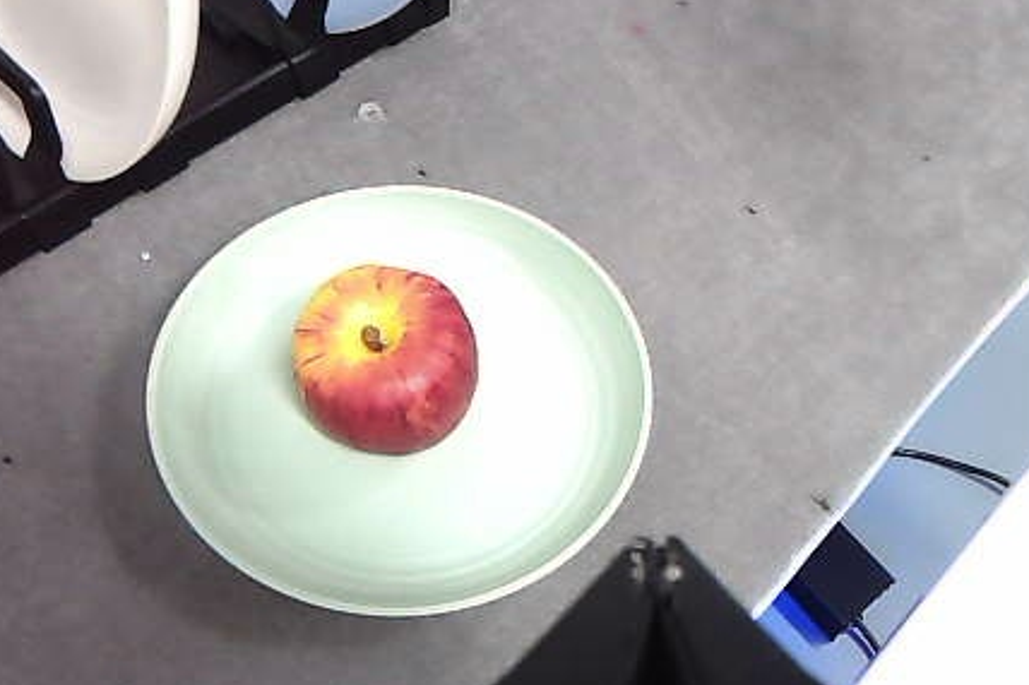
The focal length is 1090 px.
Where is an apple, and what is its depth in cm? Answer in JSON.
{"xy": [383, 335], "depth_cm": 40.7}
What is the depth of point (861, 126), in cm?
60.1
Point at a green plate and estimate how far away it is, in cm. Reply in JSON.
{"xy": [458, 522], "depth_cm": 43.8}
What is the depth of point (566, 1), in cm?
60.9
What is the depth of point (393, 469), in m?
0.445
